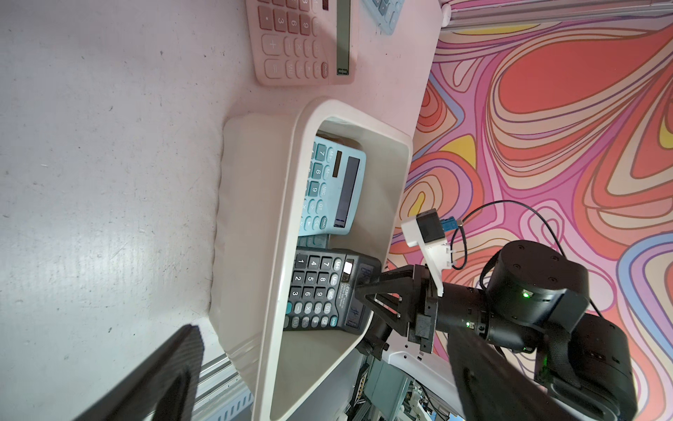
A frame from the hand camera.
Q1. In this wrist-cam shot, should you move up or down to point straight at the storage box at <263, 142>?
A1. Up.

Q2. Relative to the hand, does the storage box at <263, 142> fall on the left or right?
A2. Left.

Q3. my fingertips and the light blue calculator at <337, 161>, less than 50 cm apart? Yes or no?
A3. Yes.

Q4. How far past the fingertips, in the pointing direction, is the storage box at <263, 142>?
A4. 12.9 cm.

